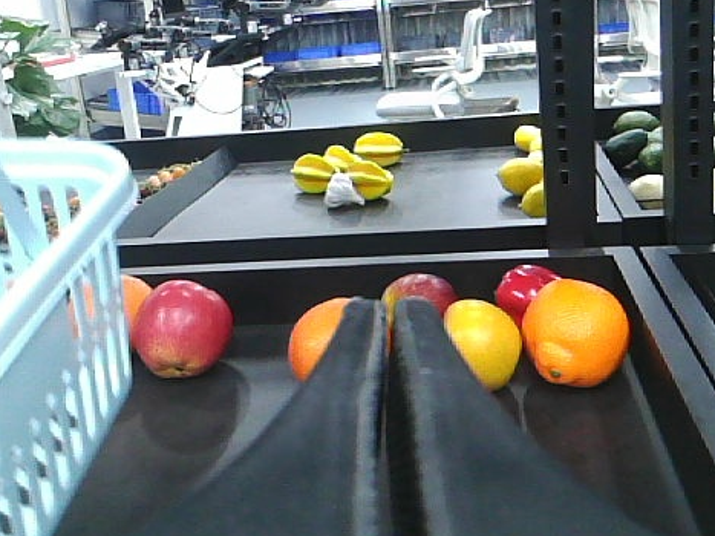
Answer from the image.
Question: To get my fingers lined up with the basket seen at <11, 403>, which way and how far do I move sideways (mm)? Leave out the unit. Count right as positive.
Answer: -150

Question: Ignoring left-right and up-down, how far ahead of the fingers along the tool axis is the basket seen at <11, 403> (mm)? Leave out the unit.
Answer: 149

